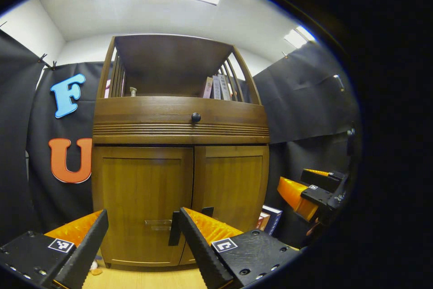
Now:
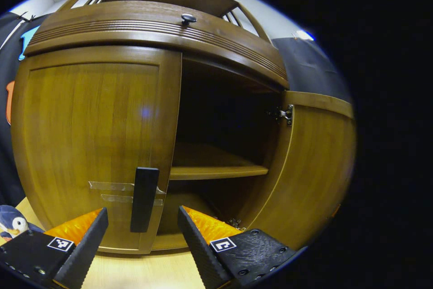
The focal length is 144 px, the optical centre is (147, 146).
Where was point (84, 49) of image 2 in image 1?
[138, 149]
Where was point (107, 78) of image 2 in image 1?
[154, 168]
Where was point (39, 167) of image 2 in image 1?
[112, 215]
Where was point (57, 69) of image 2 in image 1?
[123, 161]
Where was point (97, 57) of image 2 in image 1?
[147, 155]
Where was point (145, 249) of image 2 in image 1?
[175, 262]
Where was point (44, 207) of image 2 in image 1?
[108, 239]
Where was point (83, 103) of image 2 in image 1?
[142, 182]
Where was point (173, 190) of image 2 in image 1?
hidden
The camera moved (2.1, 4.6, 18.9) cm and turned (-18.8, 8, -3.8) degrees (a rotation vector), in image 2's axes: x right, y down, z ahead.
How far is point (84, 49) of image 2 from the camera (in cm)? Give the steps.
Match in image 1: (138, 149)
Lens distortion: too large to triangulate
Depth: about 14.3 cm
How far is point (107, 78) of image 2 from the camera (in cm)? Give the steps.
Match in image 1: (154, 168)
Lens distortion: too large to triangulate
Depth: about 16.6 cm
